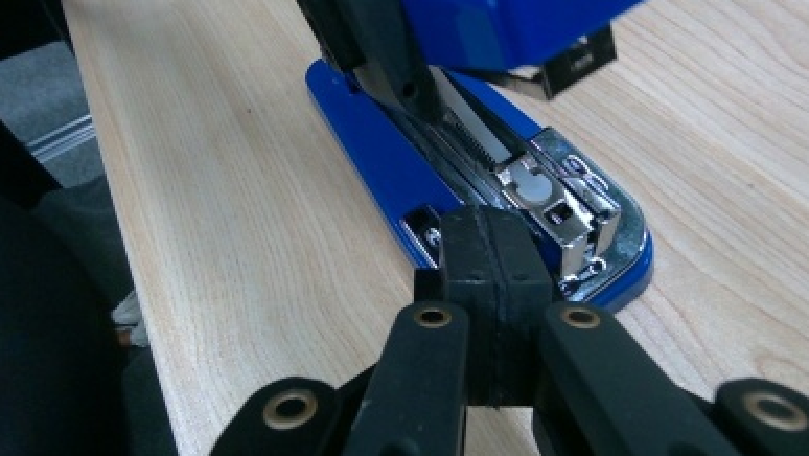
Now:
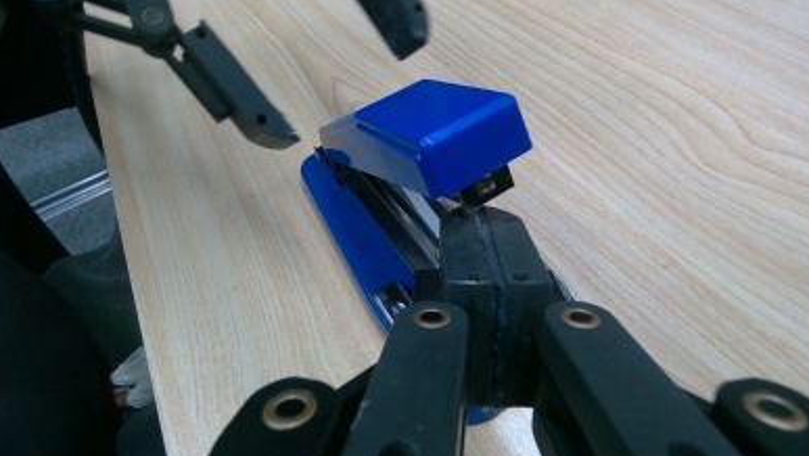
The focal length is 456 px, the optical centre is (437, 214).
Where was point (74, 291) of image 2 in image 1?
[65, 226]
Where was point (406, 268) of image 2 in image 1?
[440, 187]
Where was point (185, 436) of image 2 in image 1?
[185, 382]
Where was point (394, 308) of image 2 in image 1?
[425, 233]
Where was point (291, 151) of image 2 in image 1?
[293, 58]
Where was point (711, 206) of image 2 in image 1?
[807, 113]
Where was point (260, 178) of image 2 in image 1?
[258, 91]
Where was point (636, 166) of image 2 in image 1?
[710, 68]
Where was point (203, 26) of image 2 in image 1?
moved
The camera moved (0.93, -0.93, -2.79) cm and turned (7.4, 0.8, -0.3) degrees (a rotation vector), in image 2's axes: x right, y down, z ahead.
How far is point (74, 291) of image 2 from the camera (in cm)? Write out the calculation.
Match in image 1: (65, 226)
Lens distortion: small
Corrected for the turn = (65, 226) rotated by (-7.4, -0.8, 0.3) degrees = (50, 284)
Parallax in x = 50 - 74 = -24 px
Pixels from centre = 50 - 437 = -387 px
Depth = (focal length * move right - pixels from centre * move ahead) / parallax = (456 * 0.93 - (-387) * (-2.79)) / (-24) = (424.08 - 1079.73) / (-24) = -655.65 / (-24) = 27.3 cm
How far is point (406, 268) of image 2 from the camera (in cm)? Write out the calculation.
Match in image 1: (440, 187)
Lens distortion: small
Corrected for the turn = (440, 187) rotated by (-7.4, -0.8, 0.3) degrees = (434, 246)
Parallax in x = 434 - 406 = 28 px
Pixels from centre = 434 - 437 = -3 px
Depth = (focal length * move right - pixels from centre * move ahead) / parallax = (456 * 0.93 - (-3) * (-2.79)) / 28 = (424.08 - 8.37) / 28 = 415.71 / 28 = 14.8 cm
